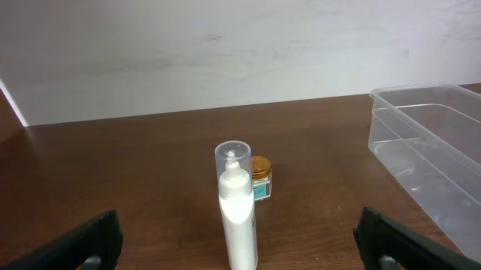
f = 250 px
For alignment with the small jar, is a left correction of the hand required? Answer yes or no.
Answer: no
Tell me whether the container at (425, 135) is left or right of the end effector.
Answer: From the hand's current position, the container at (425, 135) is to the right.
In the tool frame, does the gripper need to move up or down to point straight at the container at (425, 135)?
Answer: To aim directly at the container at (425, 135), the end effector must shift, in its own frame, down.
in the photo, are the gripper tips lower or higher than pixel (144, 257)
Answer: In the photo, the gripper tips appear higher than pixel (144, 257).
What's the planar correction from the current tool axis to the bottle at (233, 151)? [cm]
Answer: To line the gripper up with the bottle at (233, 151) in its own frame, it should move 0.5 centimetres left and 2.3 centimetres down.
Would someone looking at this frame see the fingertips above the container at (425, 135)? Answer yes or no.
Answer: No.
